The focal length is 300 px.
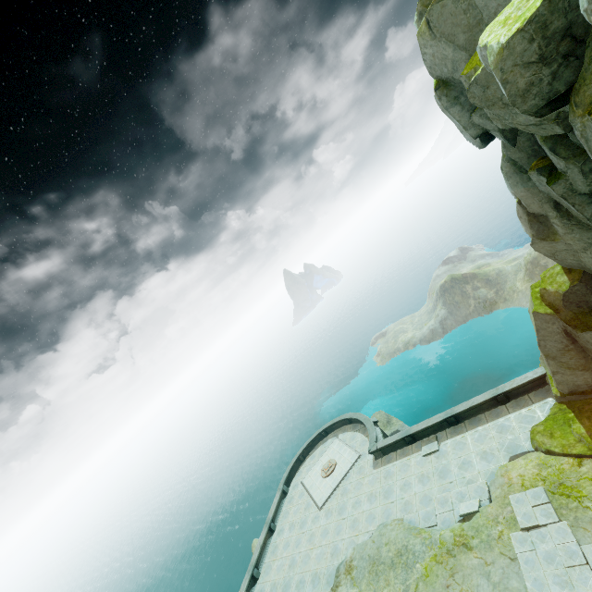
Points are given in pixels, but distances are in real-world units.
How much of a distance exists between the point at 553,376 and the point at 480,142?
13303 millimetres

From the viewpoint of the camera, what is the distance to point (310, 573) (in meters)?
20.7

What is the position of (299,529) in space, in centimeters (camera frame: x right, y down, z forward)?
(27, 1978, 2506)

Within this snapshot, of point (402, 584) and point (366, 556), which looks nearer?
point (402, 584)

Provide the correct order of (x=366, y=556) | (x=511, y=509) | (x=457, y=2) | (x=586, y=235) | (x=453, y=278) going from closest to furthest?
(x=457, y=2), (x=586, y=235), (x=511, y=509), (x=366, y=556), (x=453, y=278)

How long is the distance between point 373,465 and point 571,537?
1421 centimetres

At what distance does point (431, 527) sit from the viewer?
55.6ft

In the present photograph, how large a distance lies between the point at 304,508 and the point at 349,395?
138 feet

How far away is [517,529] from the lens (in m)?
13.5

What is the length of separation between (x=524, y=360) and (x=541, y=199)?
37156mm

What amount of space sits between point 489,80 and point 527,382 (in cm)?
1867

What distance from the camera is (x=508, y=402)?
19.9 m

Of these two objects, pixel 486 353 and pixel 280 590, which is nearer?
pixel 280 590

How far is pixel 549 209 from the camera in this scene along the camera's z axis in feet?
40.6

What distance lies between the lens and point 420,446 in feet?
73.9

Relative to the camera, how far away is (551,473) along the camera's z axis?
14281 mm

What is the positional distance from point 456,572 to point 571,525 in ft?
17.9

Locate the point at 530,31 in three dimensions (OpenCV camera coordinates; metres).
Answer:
(4.14, -4.67, 5.23)

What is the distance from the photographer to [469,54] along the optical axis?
1044 centimetres

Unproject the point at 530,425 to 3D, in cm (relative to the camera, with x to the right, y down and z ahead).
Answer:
(1391, 766, 1756)

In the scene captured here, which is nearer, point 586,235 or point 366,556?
point 586,235

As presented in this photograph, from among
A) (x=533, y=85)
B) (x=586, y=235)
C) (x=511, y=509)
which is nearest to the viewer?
(x=533, y=85)

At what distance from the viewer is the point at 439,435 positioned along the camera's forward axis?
866 inches
